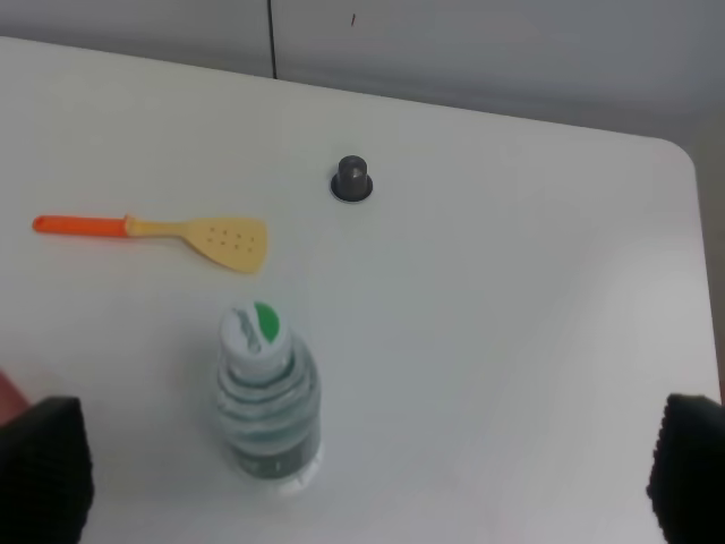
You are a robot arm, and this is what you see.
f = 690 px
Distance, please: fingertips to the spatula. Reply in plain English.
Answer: Approximately 44.1 cm.
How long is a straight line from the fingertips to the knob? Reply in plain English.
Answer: The knob is 44.3 cm away.
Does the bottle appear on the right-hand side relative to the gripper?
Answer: No.
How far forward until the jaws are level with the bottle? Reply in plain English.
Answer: Roughly 18.8 cm ahead of the tips.
